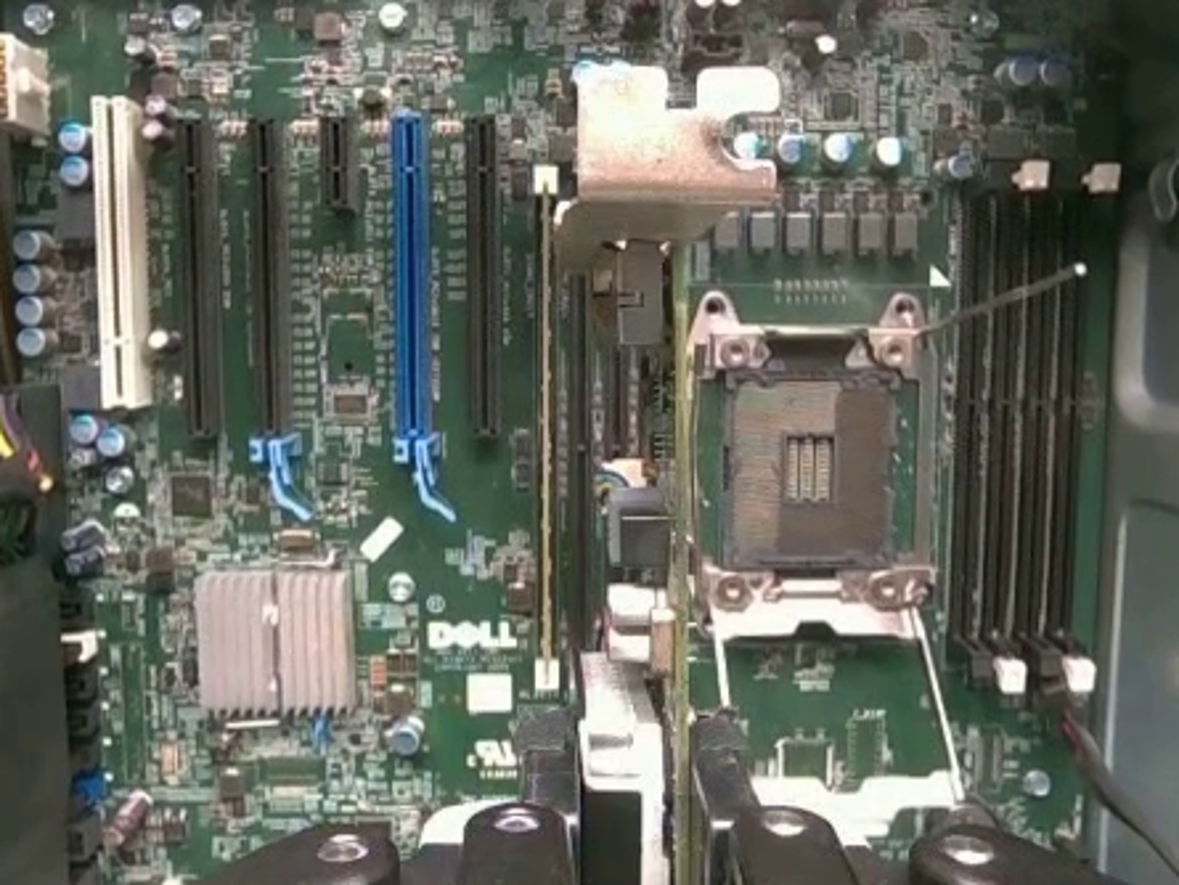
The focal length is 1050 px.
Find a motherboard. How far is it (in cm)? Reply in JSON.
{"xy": [401, 459], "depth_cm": 29.5}
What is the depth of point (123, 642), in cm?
30.9
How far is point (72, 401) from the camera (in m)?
0.300
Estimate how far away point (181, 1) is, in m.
0.294
